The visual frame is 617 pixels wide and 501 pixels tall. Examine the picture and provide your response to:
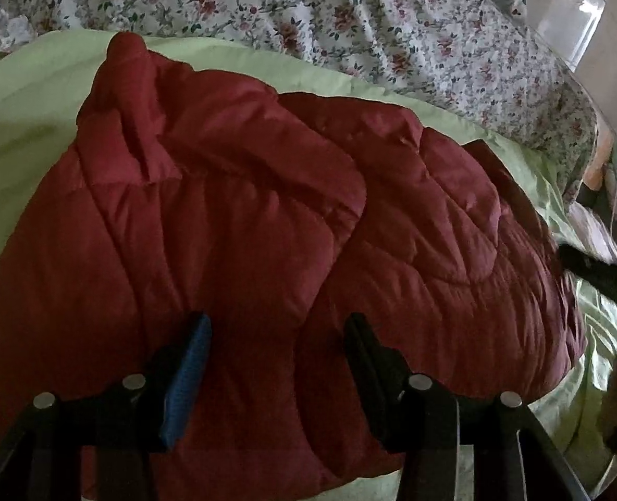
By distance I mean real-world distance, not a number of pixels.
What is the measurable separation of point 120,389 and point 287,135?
0.173 m

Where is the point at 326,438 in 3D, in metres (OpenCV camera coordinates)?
(0.009, 0.078, 0.118)

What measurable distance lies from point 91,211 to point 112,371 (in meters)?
0.069

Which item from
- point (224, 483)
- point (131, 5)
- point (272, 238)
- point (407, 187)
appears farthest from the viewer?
point (131, 5)

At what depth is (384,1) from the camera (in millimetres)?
398

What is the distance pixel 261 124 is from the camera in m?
0.192

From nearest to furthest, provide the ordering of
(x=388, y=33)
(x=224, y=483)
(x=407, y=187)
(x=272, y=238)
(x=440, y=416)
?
(x=440, y=416)
(x=224, y=483)
(x=272, y=238)
(x=407, y=187)
(x=388, y=33)

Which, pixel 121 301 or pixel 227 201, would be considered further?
pixel 227 201

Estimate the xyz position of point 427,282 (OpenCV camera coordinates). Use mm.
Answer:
(66, 18, 170)

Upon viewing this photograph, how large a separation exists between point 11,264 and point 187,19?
1.453 ft

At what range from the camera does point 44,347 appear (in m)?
0.088

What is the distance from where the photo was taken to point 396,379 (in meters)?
0.085

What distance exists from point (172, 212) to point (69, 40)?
1.360 ft

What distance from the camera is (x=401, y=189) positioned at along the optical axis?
21.1 cm

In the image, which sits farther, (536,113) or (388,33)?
(536,113)

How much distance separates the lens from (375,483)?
186mm

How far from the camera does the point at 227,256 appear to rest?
136mm

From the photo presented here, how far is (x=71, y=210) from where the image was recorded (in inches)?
4.43

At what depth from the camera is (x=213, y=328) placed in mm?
120

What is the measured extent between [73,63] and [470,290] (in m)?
0.487

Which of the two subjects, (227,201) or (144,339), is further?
(227,201)

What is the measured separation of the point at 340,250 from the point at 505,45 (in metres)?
0.760

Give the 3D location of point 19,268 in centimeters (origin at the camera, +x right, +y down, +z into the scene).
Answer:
(-11.9, 1.0, 9.4)
